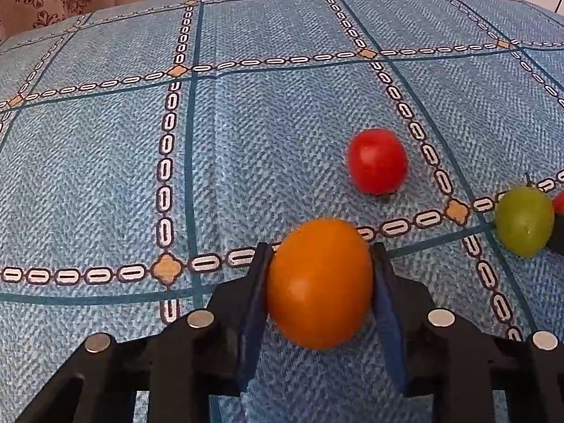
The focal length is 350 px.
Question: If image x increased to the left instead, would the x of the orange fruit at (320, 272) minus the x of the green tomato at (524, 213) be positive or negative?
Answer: positive

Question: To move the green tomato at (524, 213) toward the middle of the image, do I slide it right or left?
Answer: left

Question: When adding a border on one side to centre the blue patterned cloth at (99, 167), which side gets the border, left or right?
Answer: left

